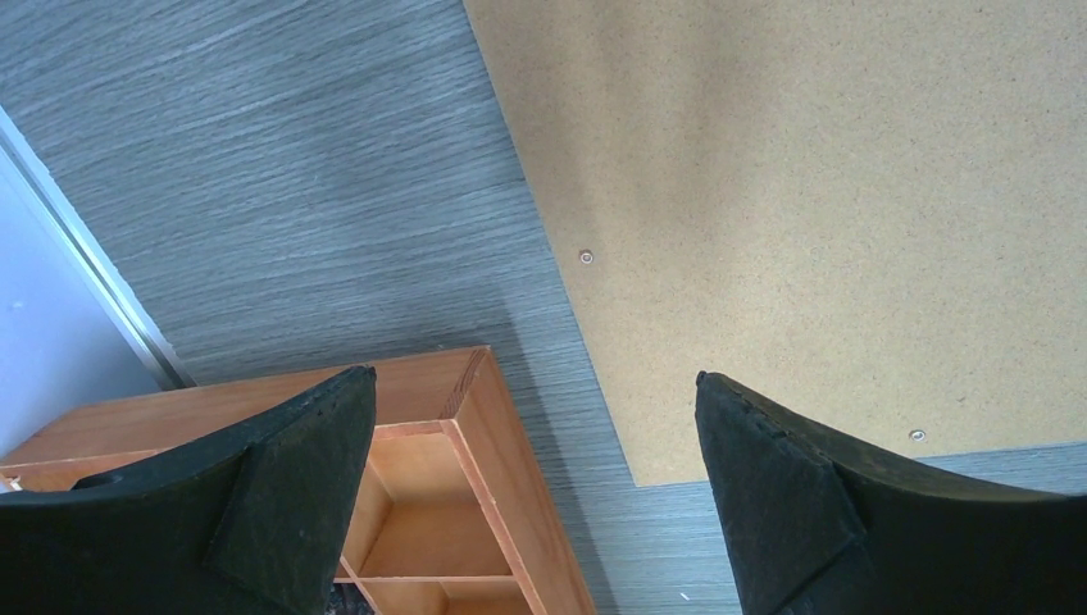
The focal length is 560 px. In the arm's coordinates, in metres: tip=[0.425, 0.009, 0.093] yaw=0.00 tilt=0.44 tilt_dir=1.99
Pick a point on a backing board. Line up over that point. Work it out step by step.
Backing board: pixel (821, 192)
Spot straight below the gripper: (571, 272)
Error right in the picture ≈ 0.083 m
Error up in the picture ≈ 0.036 m
Picture right, in the arm's axes = (cos(yaw), sin(yaw)) = (cos(0.00), sin(0.00)) = (1.000, 0.000)
Picture up, in the arm's axes = (-sin(yaw), cos(yaw)) = (0.000, 1.000)
Move = error right × picture right + error up × picture up = 0.083 × (1.000, 0.000) + 0.036 × (0.000, 1.000) = (0.083, 0.036) m
New position = tip + move = (0.425, 0.009) + (0.083, 0.036) = (0.508, 0.045) m
Distance to move = √(0.083² + 0.036²) = 0.090 m
Already lined up (within 0.02 m)? 0.090 ≥ 0.02, so no
